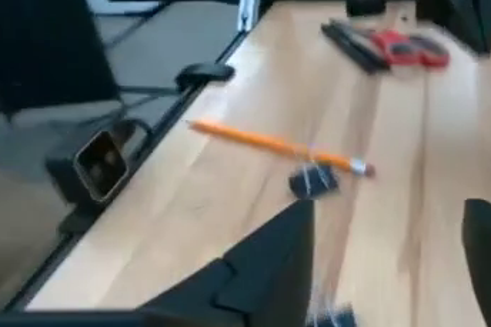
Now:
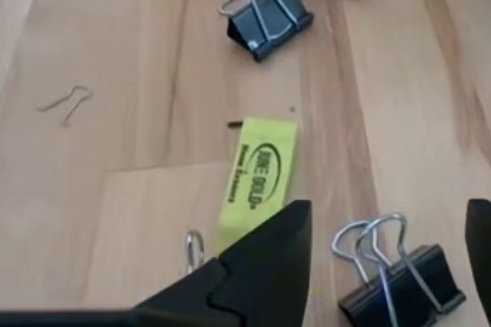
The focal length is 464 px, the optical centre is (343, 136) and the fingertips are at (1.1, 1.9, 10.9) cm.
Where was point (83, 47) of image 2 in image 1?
[215, 181]
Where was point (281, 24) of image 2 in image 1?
[317, 184]
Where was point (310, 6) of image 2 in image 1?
[340, 177]
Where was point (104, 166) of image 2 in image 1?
[206, 240]
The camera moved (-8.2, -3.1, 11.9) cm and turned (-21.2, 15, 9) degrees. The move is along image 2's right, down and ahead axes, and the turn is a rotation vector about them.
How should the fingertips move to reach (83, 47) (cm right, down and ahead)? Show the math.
Match in image 1: (215, 181)
Lens distortion: small
Without the rotation = (215, 181) rotated by (21.2, -15, -9) degrees = (60, 34)
Shift in x = 60 − 83 = -23 px
Pixels from centre = 60 − 343 = -283 px
Depth = (focal length × move right − pixels from centre × move ahead) / shift = (464 × (-8.2) − (-283) × 11.9) / (-23) = (-3804.8 − (-3367.7)) / (-23) = -437.1 / (-23) = 19.0 cm
Right of the camera = (x − centre x) × depth / focal length = (83 − 343) × 19.0 / 464 = -10.6 cm
Down from the camera = (y − centre y) × depth / focal length = (47 − 136) × 19.0 / 464 = -3.6 cm
Offset = (right, down, depth) − fingertips = (-10.6, -3.6, 19.0) − (1.1, 1.9, 10.9) = (-11.7, -5.5, 8.1) cm
Would the fingertips close on that exact spot? no
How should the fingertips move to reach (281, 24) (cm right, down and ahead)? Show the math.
Match in image 1: (317, 184)
Lens distortion: small
Without the rotation = (317, 184) rotated by (21.2, -15, -9) degrees = (181, 21)
Shift in x = 181 − 281 = -100 px
Pixels from centre = 181 − 343 = -162 px
Depth = (focal length × move right − pixels from centre × move ahead) / shift = (464 × (-8.2) − (-162) × 11.9) / (-100) = (-3804.8 − (-1927.8)) / (-100) = -1877 / (-100) = 18.8 cm
Right of the camera = (x − centre x) × depth / focal length = (281 − 343) × 18.8 / 464 = -2.5 cm
Down from the camera = (y − centre y) × depth / focal length = (24 − 136) × 18.8 / 464 = -4.5 cm
Offset = (right, down, depth) − fingertips = (-2.5, -4.5, 18.8) − (1.1, 1.9, 10.9) = (-3.6, -6.4, 7.9) cm
Would the fingertips close on that exact spot? no
